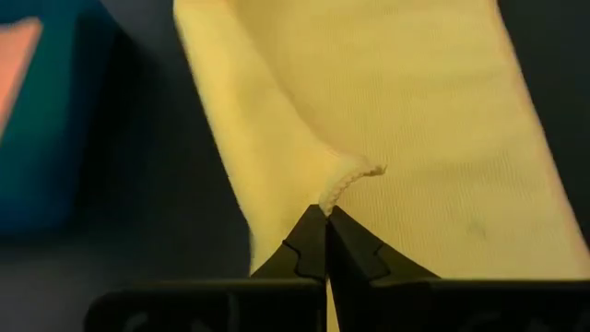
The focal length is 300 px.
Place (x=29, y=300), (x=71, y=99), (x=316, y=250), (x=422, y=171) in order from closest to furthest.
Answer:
(x=316, y=250) → (x=422, y=171) → (x=29, y=300) → (x=71, y=99)

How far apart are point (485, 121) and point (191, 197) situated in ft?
0.693

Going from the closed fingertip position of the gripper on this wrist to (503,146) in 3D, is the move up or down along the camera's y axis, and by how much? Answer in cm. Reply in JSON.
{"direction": "up", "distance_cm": 3.3}

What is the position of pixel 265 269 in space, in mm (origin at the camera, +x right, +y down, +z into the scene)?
(-7, 21, 62)

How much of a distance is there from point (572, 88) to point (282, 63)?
19.9 cm

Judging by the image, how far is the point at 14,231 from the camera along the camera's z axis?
0.222 m

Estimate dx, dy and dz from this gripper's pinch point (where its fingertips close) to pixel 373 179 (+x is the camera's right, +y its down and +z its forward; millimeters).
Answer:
(40, -12, 86)

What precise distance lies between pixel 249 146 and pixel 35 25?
12.69 inches

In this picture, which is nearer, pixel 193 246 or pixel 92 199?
pixel 193 246

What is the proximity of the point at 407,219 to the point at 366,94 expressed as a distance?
9.5 centimetres

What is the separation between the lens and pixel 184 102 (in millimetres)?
263

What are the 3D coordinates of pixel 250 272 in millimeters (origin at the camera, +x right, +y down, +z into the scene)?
(-30, 67, 192)

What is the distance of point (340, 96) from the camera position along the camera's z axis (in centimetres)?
22.5

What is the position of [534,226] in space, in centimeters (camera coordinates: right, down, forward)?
(13.1, 3.2, 16.3)

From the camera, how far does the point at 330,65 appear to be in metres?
0.237

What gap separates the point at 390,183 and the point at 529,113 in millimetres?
98

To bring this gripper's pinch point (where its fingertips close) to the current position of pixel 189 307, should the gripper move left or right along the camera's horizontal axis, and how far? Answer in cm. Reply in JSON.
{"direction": "left", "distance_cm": 2.3}

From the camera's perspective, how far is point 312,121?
22.2 centimetres

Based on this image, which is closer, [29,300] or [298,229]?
[298,229]

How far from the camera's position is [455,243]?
0.558ft

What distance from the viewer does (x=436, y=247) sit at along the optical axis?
17.2cm

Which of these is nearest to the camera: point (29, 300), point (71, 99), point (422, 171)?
point (422, 171)

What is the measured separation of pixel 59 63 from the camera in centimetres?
25.4

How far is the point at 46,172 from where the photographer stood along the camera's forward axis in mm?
233

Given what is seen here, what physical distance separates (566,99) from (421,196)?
0.110 meters

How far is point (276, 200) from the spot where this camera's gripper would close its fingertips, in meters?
0.037

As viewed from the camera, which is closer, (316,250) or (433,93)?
(316,250)
